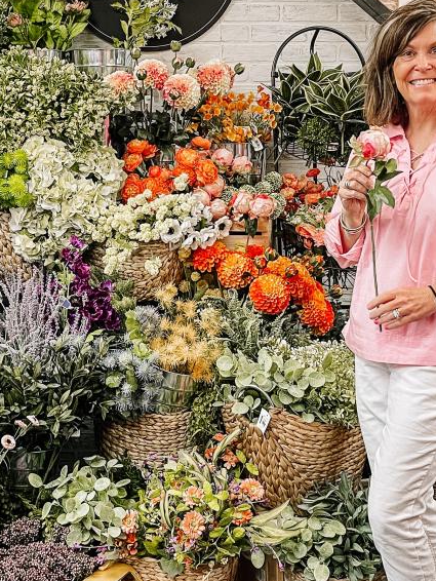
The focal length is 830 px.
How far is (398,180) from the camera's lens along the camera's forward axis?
238 centimetres

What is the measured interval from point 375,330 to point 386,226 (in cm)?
30

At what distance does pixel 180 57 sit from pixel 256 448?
1753 millimetres

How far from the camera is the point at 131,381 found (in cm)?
274

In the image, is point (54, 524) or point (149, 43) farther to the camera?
point (149, 43)

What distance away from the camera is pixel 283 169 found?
377 cm

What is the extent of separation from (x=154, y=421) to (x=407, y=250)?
1.03m

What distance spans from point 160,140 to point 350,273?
0.94 metres

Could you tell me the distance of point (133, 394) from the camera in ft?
9.13

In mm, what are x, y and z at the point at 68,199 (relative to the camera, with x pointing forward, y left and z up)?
(2867, 530, 322)

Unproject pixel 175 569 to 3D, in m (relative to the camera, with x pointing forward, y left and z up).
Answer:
(2.57, 0.13, -0.83)

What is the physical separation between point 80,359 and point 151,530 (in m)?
0.57

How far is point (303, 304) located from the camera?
3046mm

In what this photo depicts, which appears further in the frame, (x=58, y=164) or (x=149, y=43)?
(x=149, y=43)

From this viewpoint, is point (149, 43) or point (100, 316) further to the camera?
point (149, 43)

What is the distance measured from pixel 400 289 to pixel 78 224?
1.17 metres

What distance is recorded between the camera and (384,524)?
7.83 ft

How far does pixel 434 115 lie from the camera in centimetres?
240

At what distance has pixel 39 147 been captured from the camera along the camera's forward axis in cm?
287

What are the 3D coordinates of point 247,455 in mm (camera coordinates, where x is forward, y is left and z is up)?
(2819, -93, -540)

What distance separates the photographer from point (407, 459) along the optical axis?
7.65 ft
